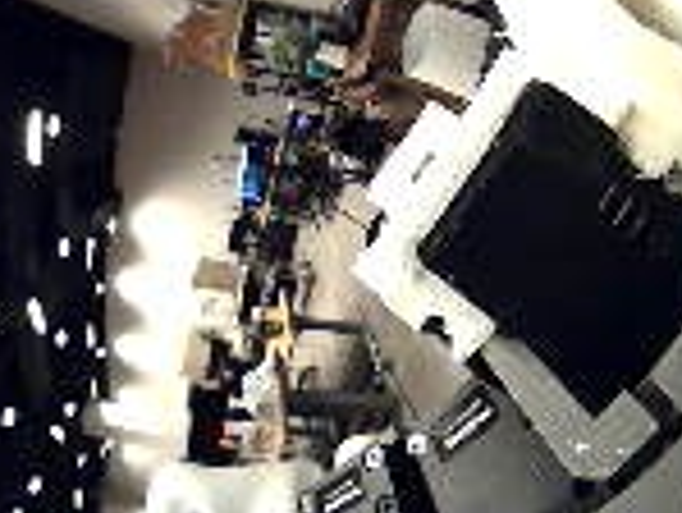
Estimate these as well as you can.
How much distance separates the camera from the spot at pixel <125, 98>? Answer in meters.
5.02
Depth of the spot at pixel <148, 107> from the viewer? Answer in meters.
5.10
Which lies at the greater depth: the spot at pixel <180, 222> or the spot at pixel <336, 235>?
spot at pixel <180, 222>
